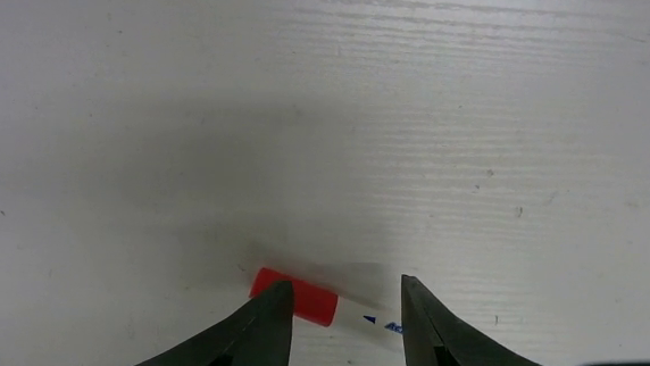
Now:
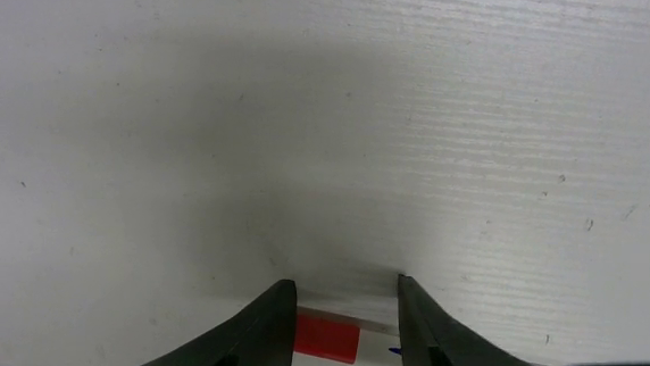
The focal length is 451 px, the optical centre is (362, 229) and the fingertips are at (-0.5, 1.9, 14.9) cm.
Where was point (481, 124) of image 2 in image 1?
[415, 130]
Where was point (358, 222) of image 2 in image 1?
[317, 225]
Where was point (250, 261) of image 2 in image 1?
[220, 270]
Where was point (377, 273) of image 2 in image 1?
[338, 269]
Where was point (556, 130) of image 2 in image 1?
[479, 131]
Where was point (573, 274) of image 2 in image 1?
[511, 257]
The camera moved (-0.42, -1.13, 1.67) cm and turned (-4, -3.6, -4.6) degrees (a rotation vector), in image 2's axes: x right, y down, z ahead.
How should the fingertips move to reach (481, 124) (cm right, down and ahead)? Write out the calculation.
Same point in image 1: (415, 130)
Lens distortion: small
Without the rotation = (415, 130) rotated by (4, 3.6, 4.6) degrees = (454, 101)
Disparity in x = 454 - 481 = -27 px
Pixels from centre = 454 - 362 = 92 px
Depth = (focal length * move right - pixels from centre * move ahead) / disparity = (451 * (-0.42) - 92 * 1.67) / (-27) = (-189.42 - 153.64) / (-27) = -343.06 / (-27) = 12.7 cm
Right of the camera = (x - centre x) * depth / focal length = (481 - 362) * 12.7 / 451 = 3.4 cm
Down from the camera = (y - centre y) * depth / focal length = (124 - 229) * 12.7 / 451 = -3.0 cm
Offset = (right, down, depth) - fingertips = (3.4, -3.0, 12.7) - (-0.5, 1.9, 14.9) = (3.9, -4.9, -2.2) cm
Would closing now pinch that exact spot? no
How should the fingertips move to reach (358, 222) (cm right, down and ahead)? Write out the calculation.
Same point in image 1: (317, 225)
Lens distortion: small
Without the rotation = (317, 225) rotated by (4, 3.6, 4.6) degrees = (347, 191)
Disparity in y = 191 - 222 = -31 px
Pixels from centre = 191 - 229 = -38 px
Depth = (focal length * move down - pixels from centre * move ahead) / disparity = (451 * (-1.13) - (-38) * 1.67) / (-31) = (-509.63 - (-63.46)) / (-31) = -446.17 / (-31) = 14.4 cm
Right of the camera = (x - centre x) * depth / focal length = (358 - 362) * 14.4 / 451 = -0.1 cm
Down from the camera = (y - centre y) * depth / focal length = (222 - 229) * 14.4 / 451 = -0.2 cm
Offset = (right, down, depth) - fingertips = (-0.1, -0.2, 14.4) - (-0.5, 1.9, 14.9) = (0.4, -2.1, -0.5) cm
Would closing now pinch that exact spot? maybe
